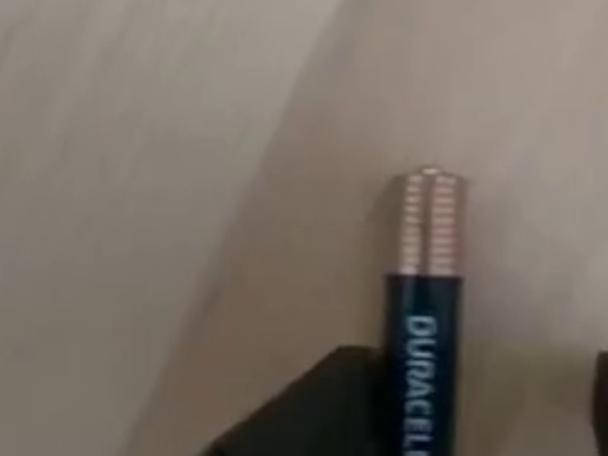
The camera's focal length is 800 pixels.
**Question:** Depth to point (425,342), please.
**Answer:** 8.8cm.

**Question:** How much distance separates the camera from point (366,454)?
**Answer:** 9.0cm.

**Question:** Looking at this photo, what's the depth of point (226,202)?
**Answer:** 8.4cm.

